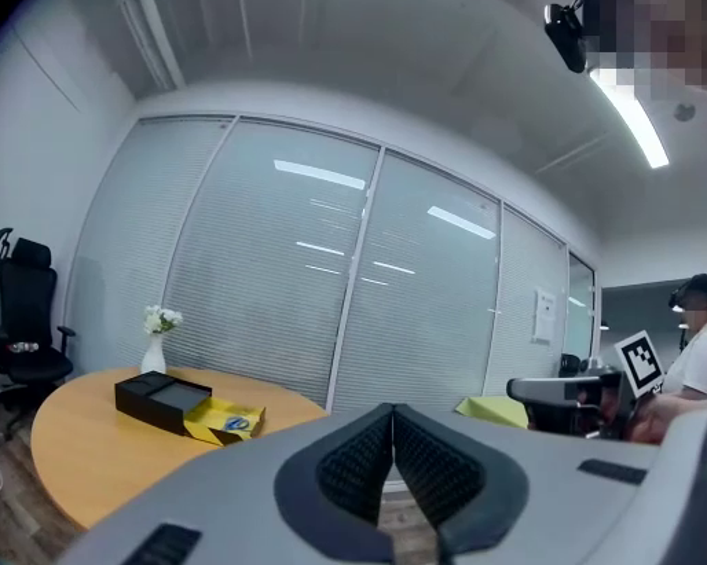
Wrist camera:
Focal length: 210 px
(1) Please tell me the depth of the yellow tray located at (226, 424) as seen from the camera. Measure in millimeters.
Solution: about 519 millimeters
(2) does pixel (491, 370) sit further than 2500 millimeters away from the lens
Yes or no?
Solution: no
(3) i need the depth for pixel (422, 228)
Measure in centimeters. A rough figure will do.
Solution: about 136 centimeters
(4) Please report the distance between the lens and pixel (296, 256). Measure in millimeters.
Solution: about 1205 millimeters
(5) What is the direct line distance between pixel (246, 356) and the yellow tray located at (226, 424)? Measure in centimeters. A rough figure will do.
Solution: about 59 centimeters
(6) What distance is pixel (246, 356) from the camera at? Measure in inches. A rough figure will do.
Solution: about 42 inches
